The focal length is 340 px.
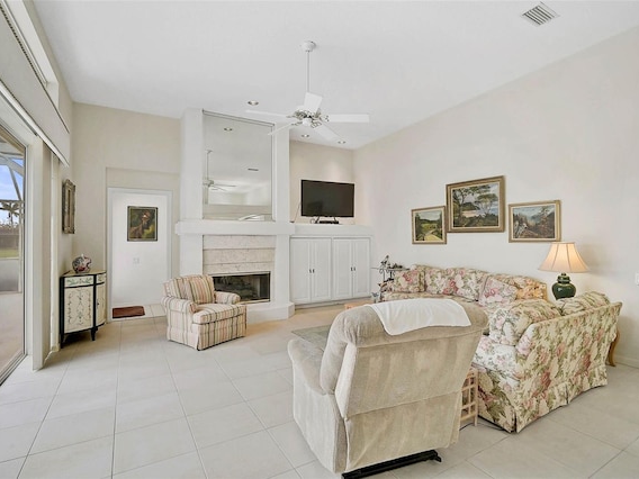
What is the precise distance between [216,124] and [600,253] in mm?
5614

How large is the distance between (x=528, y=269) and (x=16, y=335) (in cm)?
598

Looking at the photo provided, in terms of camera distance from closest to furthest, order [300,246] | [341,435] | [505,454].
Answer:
[341,435]
[505,454]
[300,246]

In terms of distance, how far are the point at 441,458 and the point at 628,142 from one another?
3.73 metres

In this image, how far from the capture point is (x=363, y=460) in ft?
5.96

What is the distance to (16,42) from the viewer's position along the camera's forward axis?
7.65 feet

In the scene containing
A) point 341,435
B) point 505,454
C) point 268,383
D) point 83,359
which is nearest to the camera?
point 341,435

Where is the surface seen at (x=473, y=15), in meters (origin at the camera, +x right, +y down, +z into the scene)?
(1.45, -2.12, 3.23)

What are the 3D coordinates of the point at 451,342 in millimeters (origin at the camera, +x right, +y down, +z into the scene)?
(703, 547, 1813)

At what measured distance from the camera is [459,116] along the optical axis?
17.6 feet

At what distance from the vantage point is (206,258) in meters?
5.56

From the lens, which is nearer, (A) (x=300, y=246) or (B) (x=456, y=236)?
(B) (x=456, y=236)

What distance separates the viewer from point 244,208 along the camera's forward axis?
5923 millimetres

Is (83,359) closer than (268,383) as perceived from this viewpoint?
No

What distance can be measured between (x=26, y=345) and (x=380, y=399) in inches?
163

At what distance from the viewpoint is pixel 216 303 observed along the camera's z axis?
16.0ft

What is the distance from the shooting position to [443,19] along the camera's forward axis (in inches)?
130

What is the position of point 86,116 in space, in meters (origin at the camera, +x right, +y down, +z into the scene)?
(-3.64, -1.92, 5.36)

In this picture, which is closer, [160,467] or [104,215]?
[160,467]

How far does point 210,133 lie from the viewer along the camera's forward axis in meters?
5.70

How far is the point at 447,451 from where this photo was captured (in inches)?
84.6

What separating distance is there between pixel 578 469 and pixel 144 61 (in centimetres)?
540

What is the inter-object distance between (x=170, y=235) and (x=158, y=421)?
400cm
